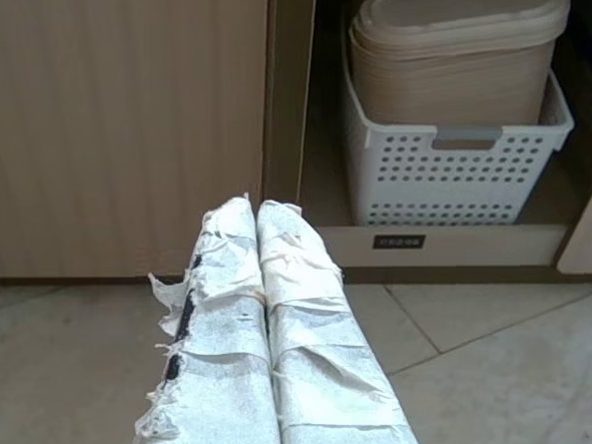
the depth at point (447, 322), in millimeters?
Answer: 969
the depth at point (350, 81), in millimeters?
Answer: 899
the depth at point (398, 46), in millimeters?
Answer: 796
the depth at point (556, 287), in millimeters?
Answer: 1033
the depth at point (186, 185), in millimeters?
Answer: 823
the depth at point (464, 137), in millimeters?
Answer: 852
